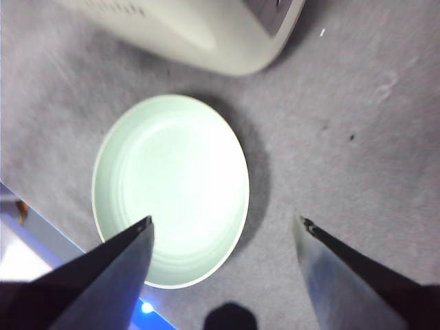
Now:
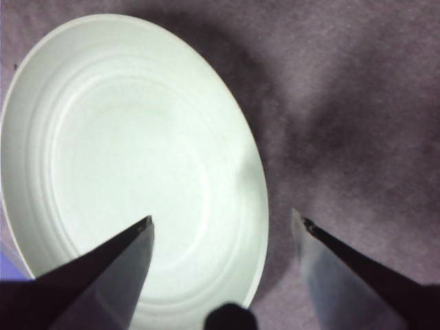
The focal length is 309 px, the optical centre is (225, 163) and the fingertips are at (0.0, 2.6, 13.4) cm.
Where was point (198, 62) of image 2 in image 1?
[219, 119]
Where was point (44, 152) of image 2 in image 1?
[119, 176]
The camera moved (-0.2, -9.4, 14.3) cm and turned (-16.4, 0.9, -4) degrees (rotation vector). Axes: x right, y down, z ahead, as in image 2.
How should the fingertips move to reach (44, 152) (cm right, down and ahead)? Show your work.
In image 1: (119, 176)
Lens distortion: small
Corrected for the turn = (119, 176) rotated by (16.4, -0.9, 4) degrees = (112, 78)
Parallax in y = 78 - 152 = -74 px
Pixels from centre = 78 - 163 = -85 px
Depth = (focal length · move down - pixels from centre · move ahead) / parallax = (309 · (-9.4) - (-85) · 14.3) / (-74) = (-2904.6 - (-1215.5)) / (-74) = -1689.1 / (-74) = 22.8 cm
Right of the camera = (x - centre x) · depth / focal length = (44 - 225) · 22.8 / 309 = -13.4 cm
Down from the camera = (y - centre y) · depth / focal length = (152 - 163) · 22.8 / 309 = -0.8 cm
From the fingertips = (right, down, depth) - fingertips = (-13.4, -0.8, 22.8) - (0.0, 2.6, 13.4) = (-13.4, -3.4, 9.4) cm
Between the fingers? no
